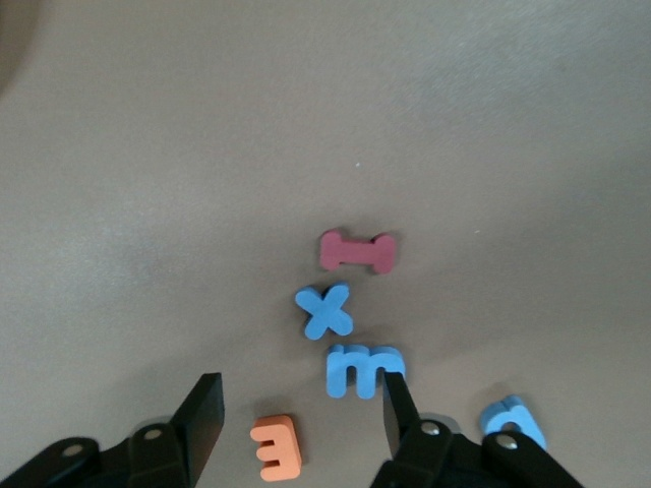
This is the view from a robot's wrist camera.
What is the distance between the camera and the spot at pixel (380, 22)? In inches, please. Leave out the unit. 6.4
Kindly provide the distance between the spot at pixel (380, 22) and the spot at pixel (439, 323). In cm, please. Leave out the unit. 13.6
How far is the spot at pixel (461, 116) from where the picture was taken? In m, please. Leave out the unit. 0.168
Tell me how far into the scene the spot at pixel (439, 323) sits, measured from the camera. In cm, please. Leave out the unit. 18.6
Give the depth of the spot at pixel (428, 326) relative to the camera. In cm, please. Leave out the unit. 18.7
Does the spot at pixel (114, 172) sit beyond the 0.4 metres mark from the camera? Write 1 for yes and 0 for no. 0
